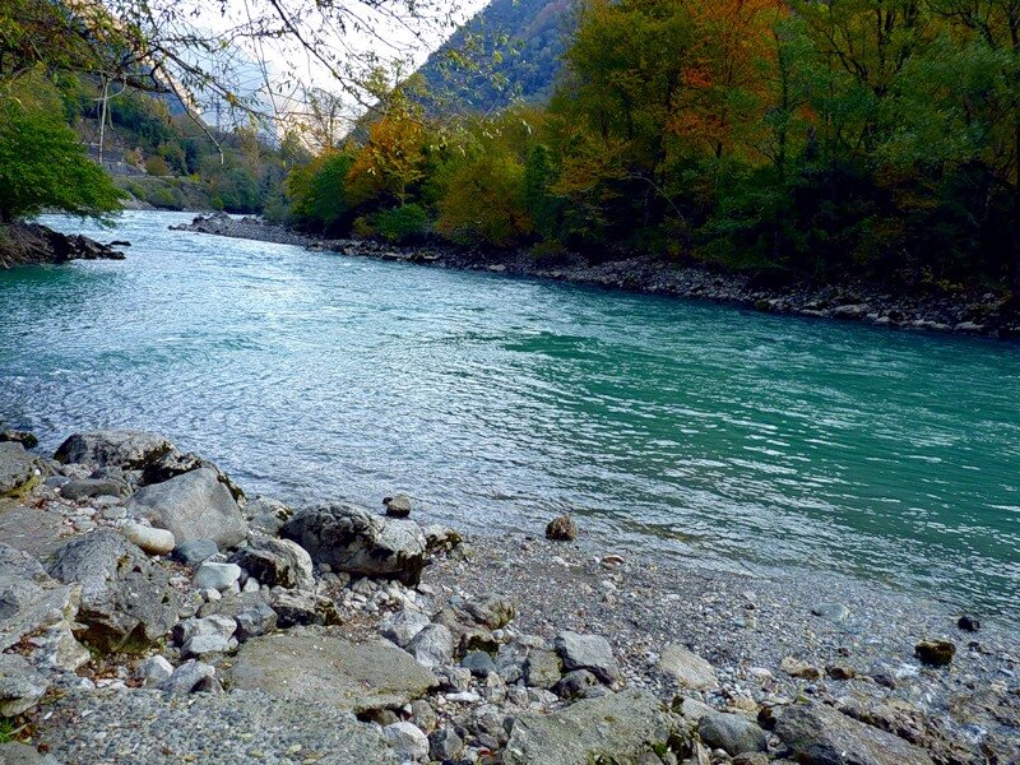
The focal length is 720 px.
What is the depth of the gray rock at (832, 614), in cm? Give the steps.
Opposite edges: (812, 608), (847, 620)
Actual size ~ 30.8 cm
Apparent size = sqrt((847 - 812)**2 + (620 - 608)**2) = 37 px
Depth = focal length * actual size / apparent size = 720 * 30.8 / 37 = 599.4 cm
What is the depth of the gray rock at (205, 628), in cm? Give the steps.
Opposite edges: (173, 633), (237, 625)
Actual size ~ 36.3 cm
Apparent size = sqrt((237 - 173)**2 + (633 - 625)**2) = 64 px
Depth = focal length * actual size / apparent size = 720 * 36.3 / 64 = 408.4 cm
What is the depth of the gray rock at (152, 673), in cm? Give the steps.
Opposite edges: (166, 659), (142, 684)
Actual size ~ 17.0 cm
Apparent size = sqrt((166 - 142)**2 + (684 - 659)**2) = 35 px
Depth = focal length * actual size / apparent size = 720 * 17.0 / 35 = 349.7 cm
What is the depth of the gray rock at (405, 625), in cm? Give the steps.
Opposite edges: (389, 640), (420, 610)
Actual size ~ 28.7 cm
Apparent size = sqrt((420 - 389)**2 + (640 - 610)**2) = 43 px
Depth = focal length * actual size / apparent size = 720 * 28.7 / 43 = 480.6 cm
